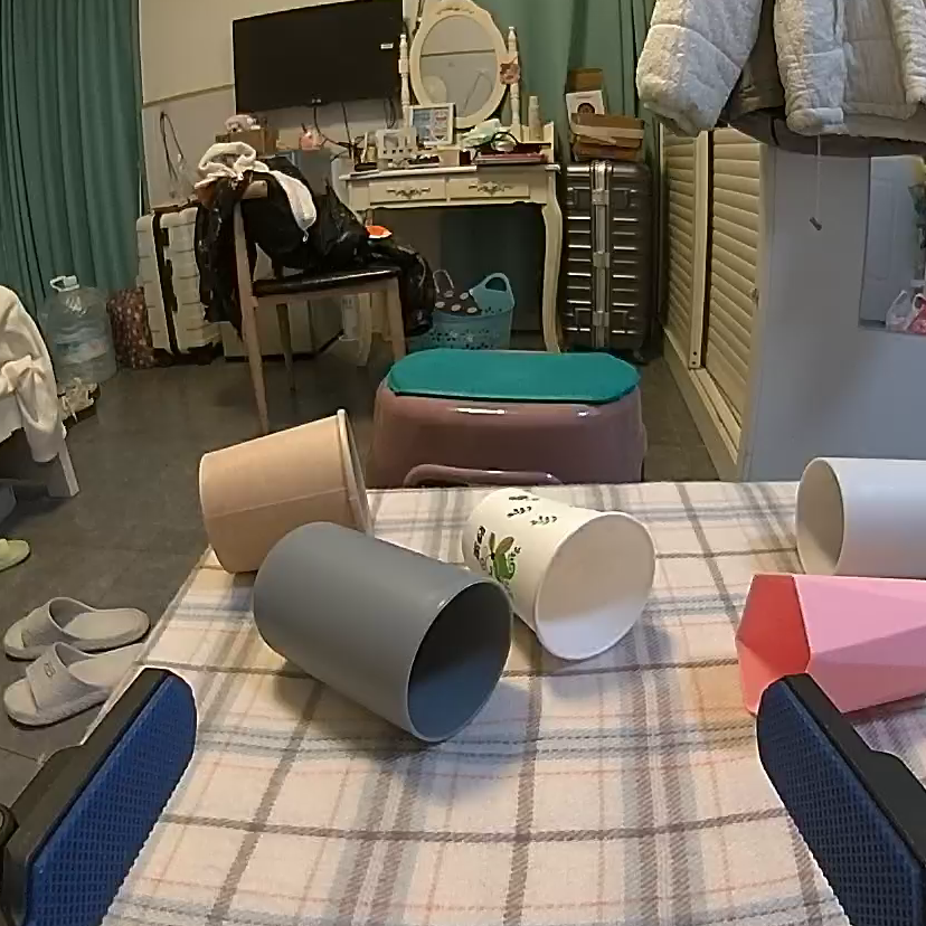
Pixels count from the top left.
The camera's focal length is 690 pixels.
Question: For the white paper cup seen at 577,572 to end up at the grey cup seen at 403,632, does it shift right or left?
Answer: Left

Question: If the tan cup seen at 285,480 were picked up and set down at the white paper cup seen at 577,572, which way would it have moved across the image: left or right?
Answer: Right

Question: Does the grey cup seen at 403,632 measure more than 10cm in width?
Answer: No

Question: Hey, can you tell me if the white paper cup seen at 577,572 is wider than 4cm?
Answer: Yes

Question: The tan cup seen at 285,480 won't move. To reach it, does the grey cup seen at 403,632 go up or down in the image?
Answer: Up

